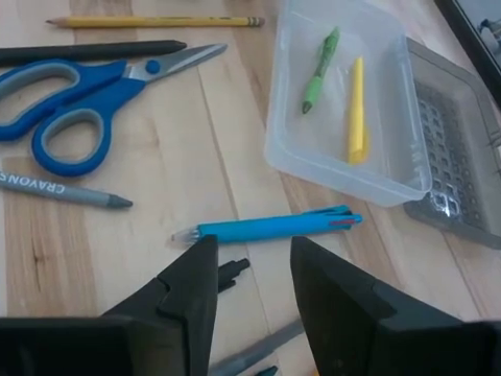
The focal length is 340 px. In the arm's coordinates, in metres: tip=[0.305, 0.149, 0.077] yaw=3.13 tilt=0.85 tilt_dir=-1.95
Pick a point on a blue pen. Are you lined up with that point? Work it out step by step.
Blue pen: at (334, 218)
Spot straight below the gripper: (175, 287)
Error right in the picture ≈ 0.111 m
Error up in the picture ≈ 0.053 m
Picture right, in the arm's axes = (cos(yaw), sin(yaw)) = (cos(3.13), sin(3.13)) = (-1.000, 0.012)
Picture up, in the arm's axes = (-sin(yaw), cos(yaw)) = (-0.012, -1.000)
Move = error right × picture right + error up × picture up = 0.111 × (-1.000, 0.012) + 0.053 × (-0.012, -1.000) = (-0.112, -0.052) m
New position = tip + move = (0.305, 0.149) + (-0.112, -0.052) = (0.193, 0.097) m
Length of the move = √((-0.112)² + (-0.052)²) = 0.123 m
Lined up (within 0.02 m)? 0.123 ≥ 0.02, so no
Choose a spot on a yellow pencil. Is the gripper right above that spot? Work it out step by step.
Yellow pencil: at (84, 21)
Spot straight below the gripper: (175, 287)
Error right in the picture ≈ -0.078 m
Error up in the picture ≈ 0.177 m
Picture right, in the arm's axes = (cos(yaw), sin(yaw)) = (cos(3.13), sin(3.13)) = (-1.000, 0.012)
Picture up, in the arm's axes = (-sin(yaw), cos(yaw)) = (-0.012, -1.000)
Move = error right × picture right + error up × picture up = -0.078 × (-1.000, 0.012) + 0.177 × (-0.012, -1.000) = (0.076, -0.178) m
New position = tip + move = (0.305, 0.149) + (0.076, -0.178) = (0.381, -0.029) m
Length of the move = √(0.076² + (-0.178)²) = 0.194 m
Lined up (within 0.02 m)? 0.194 ≥ 0.02, so no
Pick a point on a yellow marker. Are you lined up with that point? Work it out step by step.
Yellow marker: at (358, 141)
Spot straight below the gripper: (175, 287)
Error right in the picture ≈ 0.148 m
Error up in the picture ≈ 0.127 m
Picture right, in the arm's axes = (cos(yaw), sin(yaw)) = (cos(3.13), sin(3.13)) = (-1.000, 0.012)
Picture up, in the arm's axes = (-sin(yaw), cos(yaw)) = (-0.012, -1.000)
Move = error right × picture right + error up × picture up = 0.148 × (-1.000, 0.012) + 0.127 × (-0.012, -1.000) = (-0.150, -0.125) m
New position = tip + move = (0.305, 0.149) + (-0.150, -0.125) = (0.155, 0.024) m
Length of the move = √((-0.150)² + (-0.125)²) = 0.195 m
Lined up (within 0.02 m)? 0.195 ≥ 0.02, so no
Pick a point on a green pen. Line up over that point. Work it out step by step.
Green pen: at (313, 88)
Spot straight below the gripper: (175, 287)
Error right in the picture ≈ 0.109 m
Error up in the picture ≈ 0.173 m
Picture right, in the arm's axes = (cos(yaw), sin(yaw)) = (cos(3.13), sin(3.13)) = (-1.000, 0.012)
Picture up, in the arm's axes = (-sin(yaw), cos(yaw)) = (-0.012, -1.000)
Move = error right × picture right + error up × picture up = 0.109 × (-1.000, 0.012) + 0.173 × (-0.012, -1.000) = (-0.111, -0.172) m
New position = tip + move = (0.305, 0.149) + (-0.111, -0.172) = (0.194, -0.023) m
Length of the move = √((-0.111)² + (-0.172)²) = 0.205 m
Lined up to begin with (within 0.02 m)? 0.205 ≥ 0.02, so no
